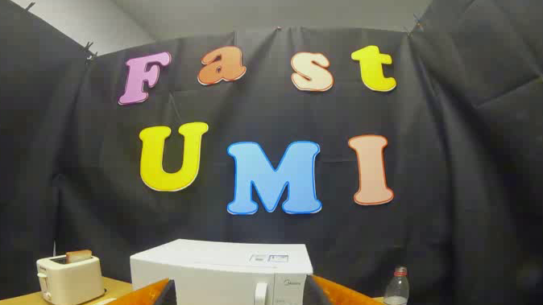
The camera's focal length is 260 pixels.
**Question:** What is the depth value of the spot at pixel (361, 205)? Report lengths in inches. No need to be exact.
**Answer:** 35 inches

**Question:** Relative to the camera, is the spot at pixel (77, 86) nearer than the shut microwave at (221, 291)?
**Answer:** nope

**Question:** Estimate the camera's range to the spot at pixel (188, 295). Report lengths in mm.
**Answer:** 439 millimeters

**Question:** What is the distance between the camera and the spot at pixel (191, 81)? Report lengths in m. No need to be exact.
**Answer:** 1.11 meters

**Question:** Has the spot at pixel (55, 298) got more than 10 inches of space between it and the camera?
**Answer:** yep

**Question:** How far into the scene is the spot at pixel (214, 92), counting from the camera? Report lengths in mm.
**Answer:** 1074 millimeters

